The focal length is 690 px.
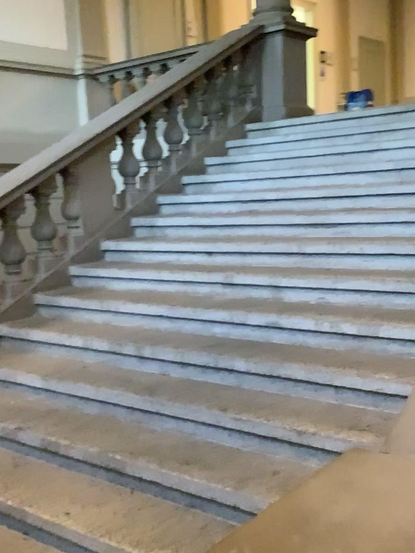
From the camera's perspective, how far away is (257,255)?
4.35 metres

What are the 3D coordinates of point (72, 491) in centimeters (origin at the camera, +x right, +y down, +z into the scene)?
(-57, 91, 291)

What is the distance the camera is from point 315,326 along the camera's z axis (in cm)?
342

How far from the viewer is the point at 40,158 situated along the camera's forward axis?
191 inches

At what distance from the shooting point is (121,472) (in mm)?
2945

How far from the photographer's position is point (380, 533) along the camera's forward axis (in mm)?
1160

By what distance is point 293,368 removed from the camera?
3.19 metres

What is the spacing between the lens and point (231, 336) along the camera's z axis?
11.7 feet

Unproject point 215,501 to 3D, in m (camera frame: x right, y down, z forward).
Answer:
(0.03, 0.85, 2.59)

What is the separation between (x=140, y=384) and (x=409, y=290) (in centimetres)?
141

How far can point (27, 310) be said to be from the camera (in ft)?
15.3

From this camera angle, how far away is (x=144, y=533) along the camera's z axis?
2.55 m

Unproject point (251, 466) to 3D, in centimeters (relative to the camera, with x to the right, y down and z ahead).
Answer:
(17, 74, 272)

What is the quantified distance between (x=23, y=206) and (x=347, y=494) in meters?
3.86

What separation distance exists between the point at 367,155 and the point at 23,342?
2744mm
